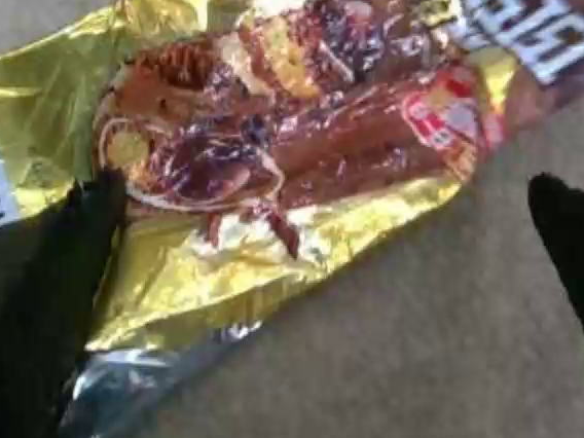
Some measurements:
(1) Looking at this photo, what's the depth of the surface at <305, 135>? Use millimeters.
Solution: approximately 117 millimeters
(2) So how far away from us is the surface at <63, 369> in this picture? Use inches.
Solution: approximately 3.5 inches
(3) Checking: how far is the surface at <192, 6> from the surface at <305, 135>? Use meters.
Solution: approximately 0.035 meters
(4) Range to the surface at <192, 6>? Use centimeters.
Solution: approximately 11.8 centimeters
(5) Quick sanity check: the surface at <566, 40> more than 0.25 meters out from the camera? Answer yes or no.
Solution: no
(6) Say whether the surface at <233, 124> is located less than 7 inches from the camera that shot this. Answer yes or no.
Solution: yes
